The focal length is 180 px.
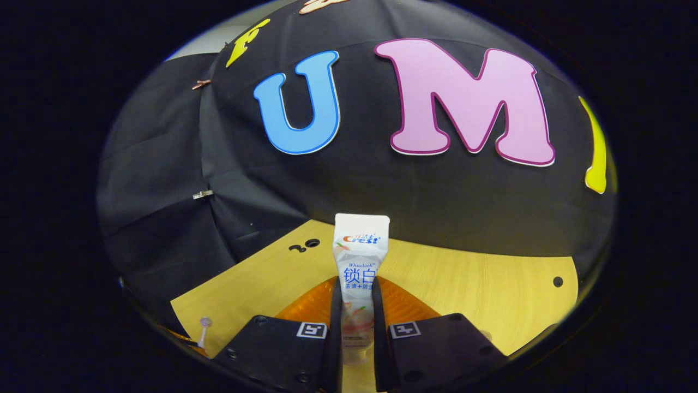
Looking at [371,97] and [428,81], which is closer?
[428,81]

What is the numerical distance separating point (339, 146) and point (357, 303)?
40.6 centimetres

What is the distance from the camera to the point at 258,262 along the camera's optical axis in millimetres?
470

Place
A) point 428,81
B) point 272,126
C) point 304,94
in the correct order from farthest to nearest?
point 272,126 → point 304,94 → point 428,81

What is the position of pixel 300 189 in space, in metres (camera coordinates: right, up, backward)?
(-0.178, 0.048, -0.614)

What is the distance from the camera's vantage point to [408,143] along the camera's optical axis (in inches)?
13.38

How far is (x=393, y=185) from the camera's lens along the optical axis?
1.394 feet

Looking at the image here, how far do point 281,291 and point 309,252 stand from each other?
18.1cm

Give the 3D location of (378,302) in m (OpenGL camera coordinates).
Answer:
(0.018, -0.075, -0.097)

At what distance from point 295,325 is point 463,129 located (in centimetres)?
39.0

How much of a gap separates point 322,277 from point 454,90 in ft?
1.857

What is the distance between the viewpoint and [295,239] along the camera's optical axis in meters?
0.593

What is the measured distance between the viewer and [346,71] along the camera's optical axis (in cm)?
29.6

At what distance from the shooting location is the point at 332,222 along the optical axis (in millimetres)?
654

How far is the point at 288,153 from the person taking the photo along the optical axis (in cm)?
50.0

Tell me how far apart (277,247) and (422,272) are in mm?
463

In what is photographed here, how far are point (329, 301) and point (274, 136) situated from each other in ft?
1.808

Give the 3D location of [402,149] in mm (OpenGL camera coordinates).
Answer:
(113, 127, -356)

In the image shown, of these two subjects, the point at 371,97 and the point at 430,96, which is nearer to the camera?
the point at 430,96

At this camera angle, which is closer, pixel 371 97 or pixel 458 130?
pixel 458 130

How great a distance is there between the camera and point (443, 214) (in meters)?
0.397

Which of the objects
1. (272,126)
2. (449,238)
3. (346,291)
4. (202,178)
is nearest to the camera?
(346,291)

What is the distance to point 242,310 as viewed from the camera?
0.907ft
